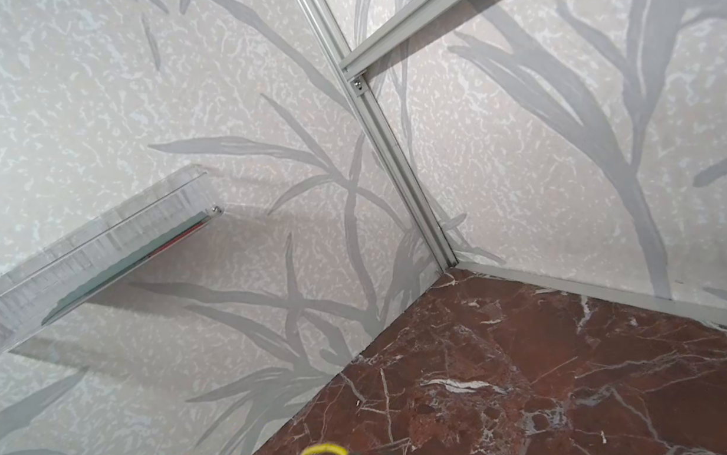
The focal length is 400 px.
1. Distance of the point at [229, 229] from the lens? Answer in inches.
Around 26 inches.
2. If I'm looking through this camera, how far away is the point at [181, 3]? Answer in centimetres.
I'd say 61 centimetres.
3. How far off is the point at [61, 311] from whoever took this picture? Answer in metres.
I'd estimate 0.47 metres.
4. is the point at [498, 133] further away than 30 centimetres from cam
Yes
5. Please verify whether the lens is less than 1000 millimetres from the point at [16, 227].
Yes
